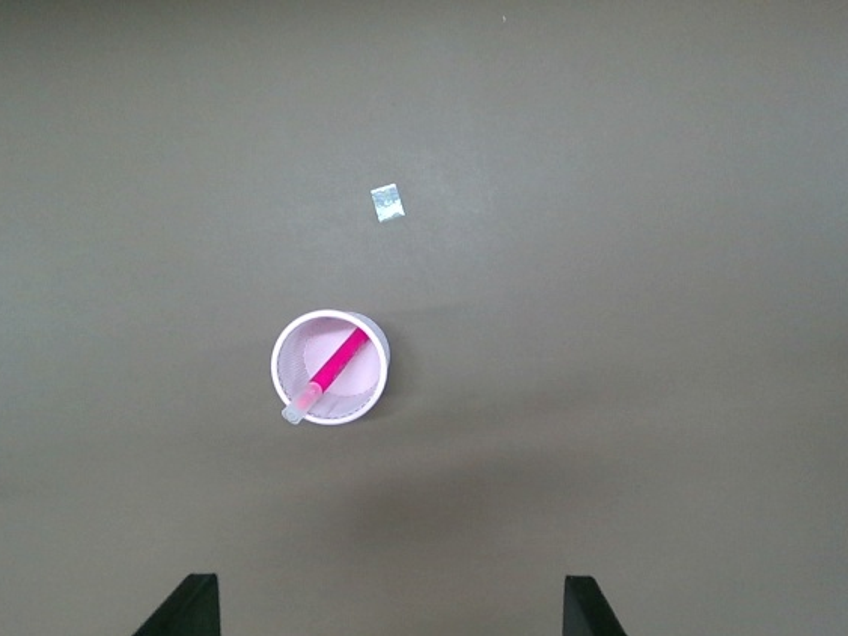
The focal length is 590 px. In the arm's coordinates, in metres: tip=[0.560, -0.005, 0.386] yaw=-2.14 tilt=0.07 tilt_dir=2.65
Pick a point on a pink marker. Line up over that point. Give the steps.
Pink marker: pixel (330, 369)
Spot straight below the gripper: (418, 370)
Offset right in the picture ≈ -0.069 m
Offset up in the picture ≈ 0.014 m
Picture right, in the arm's axes = (cos(yaw), sin(yaw)) = (cos(-2.14), sin(-2.14)) = (-0.539, -0.842)
Picture up, in the arm's axes = (-sin(yaw), cos(yaw)) = (0.842, -0.539)
Move = offset right × picture right + offset up × picture up = -0.069 × (-0.539, -0.842) + 0.014 × (0.842, -0.539) = (0.049, 0.051) m
Target = tip + move = (0.560, -0.005) + (0.049, 0.051) = (0.609, 0.046) m
Distance to move = √(0.049² + 0.051²) = 0.071 m
Lined up to begin with (within 0.02 m)? 0.071 ≥ 0.02, so no
